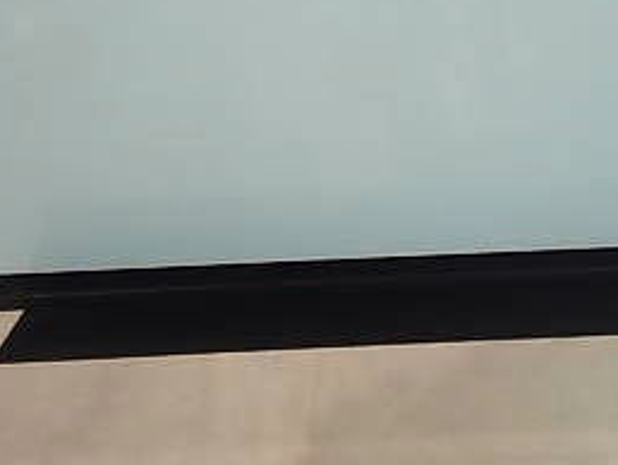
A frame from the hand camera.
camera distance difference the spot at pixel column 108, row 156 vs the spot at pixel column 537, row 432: 5.3 cm.
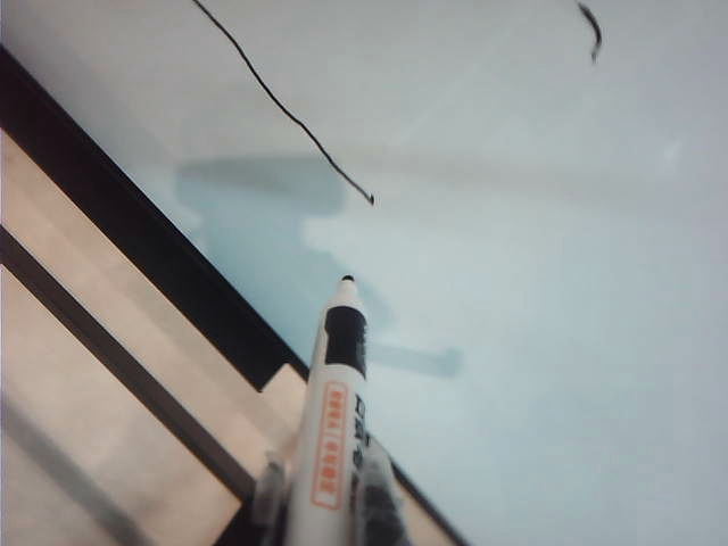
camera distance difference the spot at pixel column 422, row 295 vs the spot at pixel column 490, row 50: 8.3 cm.
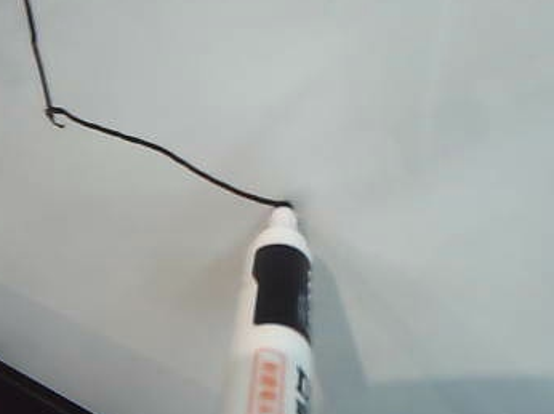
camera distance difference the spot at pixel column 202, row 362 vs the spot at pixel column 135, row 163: 3.8 cm.
